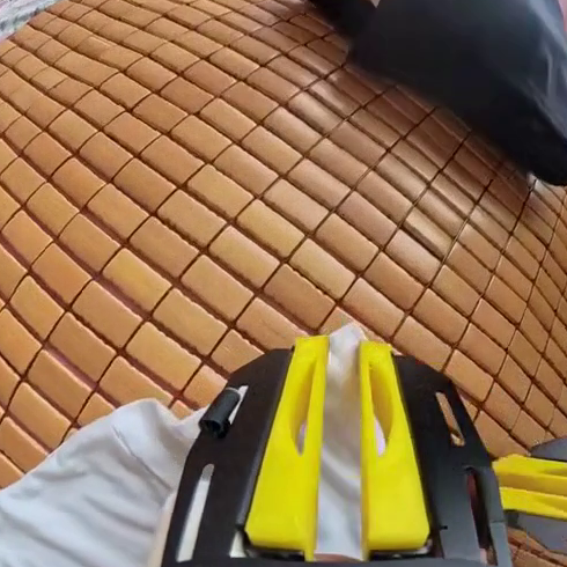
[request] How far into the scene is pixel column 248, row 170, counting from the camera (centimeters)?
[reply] 22 centimeters
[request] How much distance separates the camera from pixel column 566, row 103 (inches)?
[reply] 8 inches
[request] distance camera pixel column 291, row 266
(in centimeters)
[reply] 21 centimeters
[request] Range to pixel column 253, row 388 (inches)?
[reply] 4 inches
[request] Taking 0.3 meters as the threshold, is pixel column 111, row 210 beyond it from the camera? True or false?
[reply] False
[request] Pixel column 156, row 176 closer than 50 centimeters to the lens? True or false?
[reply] True
